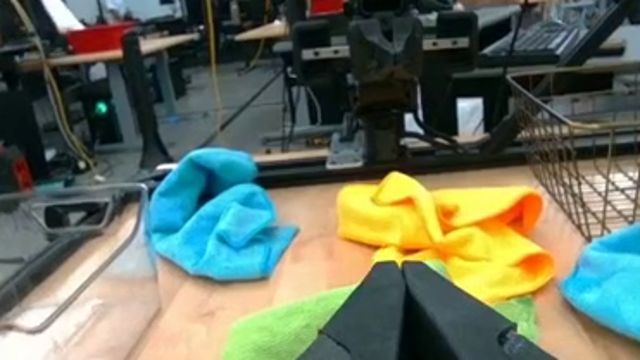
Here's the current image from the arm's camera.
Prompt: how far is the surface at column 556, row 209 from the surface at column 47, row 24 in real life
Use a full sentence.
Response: Taking depth into account, the surface at column 47, row 24 and the surface at column 556, row 209 are 4808 millimeters apart.

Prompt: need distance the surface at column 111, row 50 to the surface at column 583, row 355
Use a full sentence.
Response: The surface at column 111, row 50 and the surface at column 583, row 355 sit about 4656 millimeters from each other.

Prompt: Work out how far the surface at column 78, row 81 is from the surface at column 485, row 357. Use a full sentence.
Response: Going straight from the surface at column 78, row 81 to the surface at column 485, row 357 covers 5114 millimeters.

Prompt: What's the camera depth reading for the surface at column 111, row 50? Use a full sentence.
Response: The z-distance from the camera to the surface at column 111, row 50 is 4504 millimeters.

